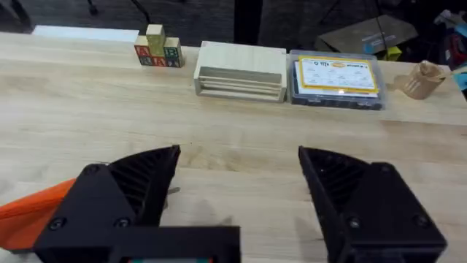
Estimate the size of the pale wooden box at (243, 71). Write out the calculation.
True size: about 18.3 cm
Opposite edges: (195, 67), (286, 75)
Apparent size = sqrt((286 - 195)^2 + (75 - 67)^2) = 91 px
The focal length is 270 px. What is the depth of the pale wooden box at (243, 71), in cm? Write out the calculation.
Distance = focal length * true size / apparent size = 270 * 18.3 / 91 = 54.3 cm
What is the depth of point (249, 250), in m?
0.410
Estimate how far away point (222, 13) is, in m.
2.254
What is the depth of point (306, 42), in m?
2.065
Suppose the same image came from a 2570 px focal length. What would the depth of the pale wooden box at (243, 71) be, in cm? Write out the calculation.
Distance = focal length * true size / apparent size = 2570 * 18.3 / 91 = 516.8 cm
